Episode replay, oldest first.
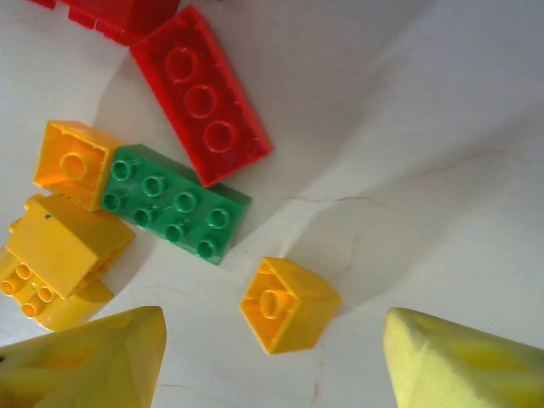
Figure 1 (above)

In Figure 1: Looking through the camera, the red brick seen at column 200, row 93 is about 134 millimeters away.
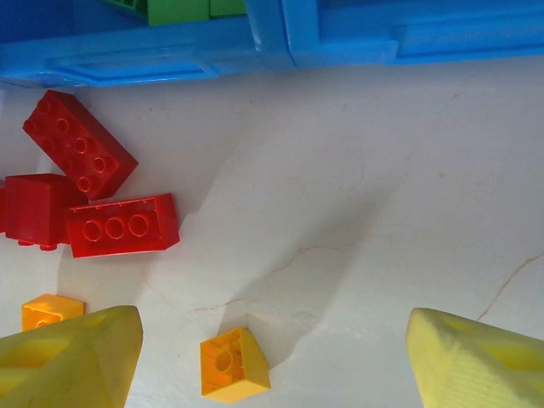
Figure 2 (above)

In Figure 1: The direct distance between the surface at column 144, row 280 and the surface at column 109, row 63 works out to 112 millimeters.
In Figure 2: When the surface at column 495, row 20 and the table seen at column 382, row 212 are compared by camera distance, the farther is the table seen at column 382, row 212.
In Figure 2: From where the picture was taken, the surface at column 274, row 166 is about 195 millimeters away.
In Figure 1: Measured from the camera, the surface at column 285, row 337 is 145 millimeters away.
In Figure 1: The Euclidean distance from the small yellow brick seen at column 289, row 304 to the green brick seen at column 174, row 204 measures 68 millimeters.
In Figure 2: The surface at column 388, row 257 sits 189 millimeters from the camera.
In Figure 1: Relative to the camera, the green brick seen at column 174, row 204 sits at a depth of 148 millimeters.
